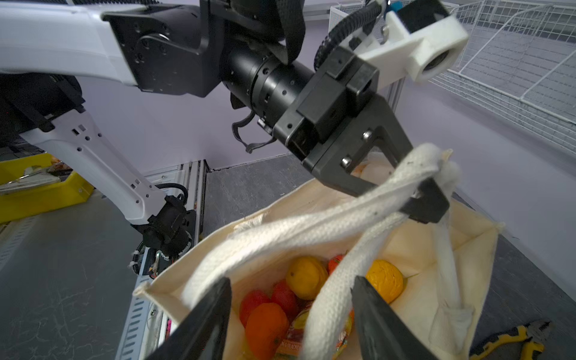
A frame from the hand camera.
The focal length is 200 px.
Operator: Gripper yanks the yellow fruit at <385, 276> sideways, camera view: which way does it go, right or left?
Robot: Left.
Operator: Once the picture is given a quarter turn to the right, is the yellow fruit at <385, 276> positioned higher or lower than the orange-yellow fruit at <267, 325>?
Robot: Lower.
